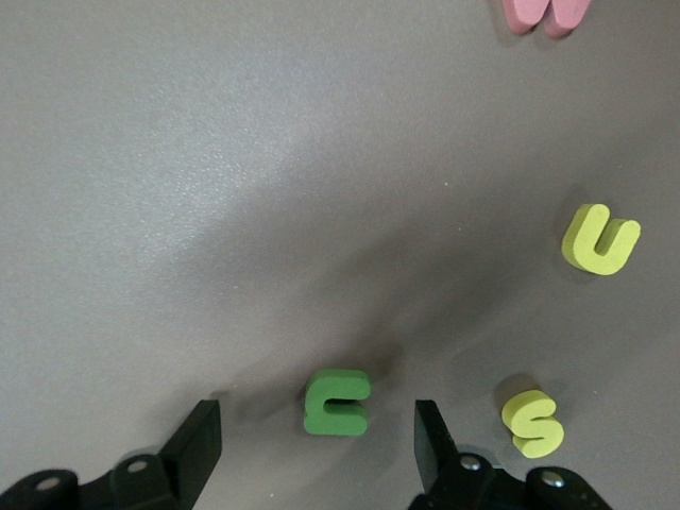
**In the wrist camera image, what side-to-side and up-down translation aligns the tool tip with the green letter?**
0.8 centimetres right, then 0.8 centimetres up

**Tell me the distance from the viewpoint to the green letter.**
roughly 15.9 centimetres

